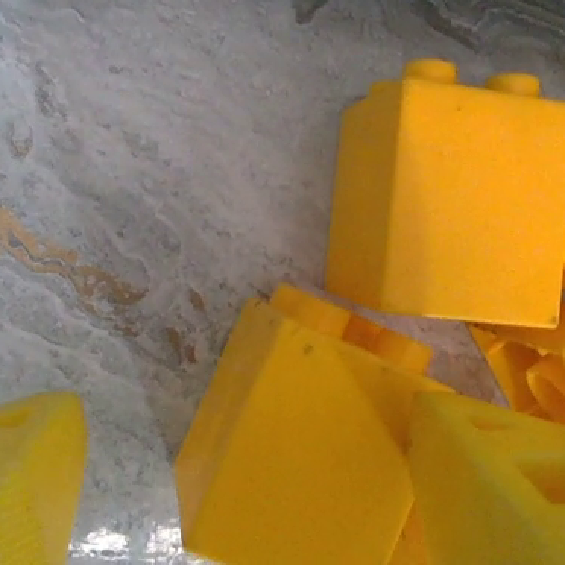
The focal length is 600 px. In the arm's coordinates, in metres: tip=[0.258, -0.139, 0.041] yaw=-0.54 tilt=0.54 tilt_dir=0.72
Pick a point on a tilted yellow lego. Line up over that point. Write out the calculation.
Tilted yellow lego: at (290, 459)
Where the gripper would land: (244, 424)
Gap right in the image ≈ 0.007 m
Gap up in the image ≈ -0.005 m
Image right, in the arm's axes = (cos(yaw), sin(yaw)) = (cos(-0.54), sin(-0.54)) = (0.858, -0.514)
Image up, in the arm's axes = (-sin(yaw), cos(yaw)) = (0.514, 0.858)
Move = gap right · image right + gap up · image up = 0.007 · (0.858, -0.514) + (-0.005) · (0.514, 0.858) = (0.003, -0.008) m
Goal = tip + move = (0.258, -0.139) + (0.003, -0.008) = (0.261, -0.147) m
Distance to move = √(0.003² + (-0.008)²) = 0.009 m
Lined up already (within 0.02 m)? 0.009 < 0.02, so yes
